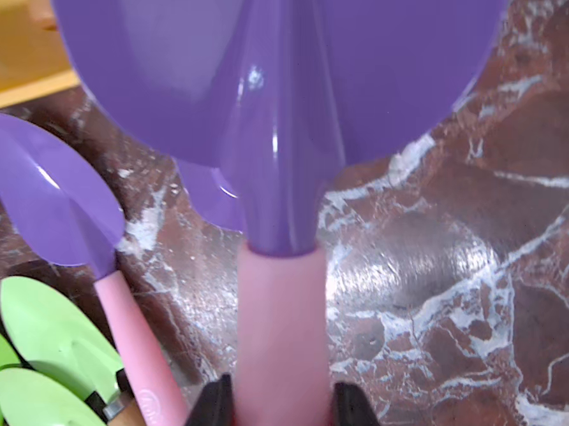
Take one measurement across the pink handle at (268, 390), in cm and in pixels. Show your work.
Real size: about 1.8 cm
Edges: (233, 390), (330, 390)
Size in pixels = 330 - 233 = 97 px
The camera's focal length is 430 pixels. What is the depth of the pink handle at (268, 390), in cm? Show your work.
Depth = focal length * real size / size in pixels = 430 * 1.8 / 97 = 8.0 cm
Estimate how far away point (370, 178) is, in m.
0.248
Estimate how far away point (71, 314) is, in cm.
28.9
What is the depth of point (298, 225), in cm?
8.0
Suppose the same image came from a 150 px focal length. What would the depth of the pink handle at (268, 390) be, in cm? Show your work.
Depth = focal length * real size / size in pixels = 150 * 1.8 / 97 = 2.8 cm
